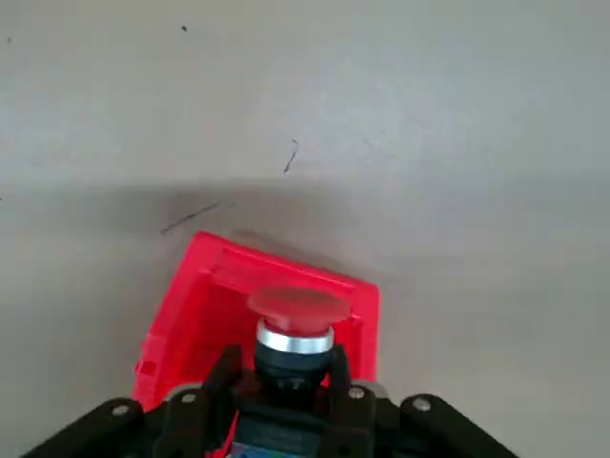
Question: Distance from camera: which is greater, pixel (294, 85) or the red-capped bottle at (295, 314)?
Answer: pixel (294, 85)

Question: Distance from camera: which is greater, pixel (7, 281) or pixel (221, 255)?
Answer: pixel (7, 281)

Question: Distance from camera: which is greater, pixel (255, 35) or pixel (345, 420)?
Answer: pixel (255, 35)

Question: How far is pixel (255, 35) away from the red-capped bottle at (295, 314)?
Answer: approx. 0.171 m

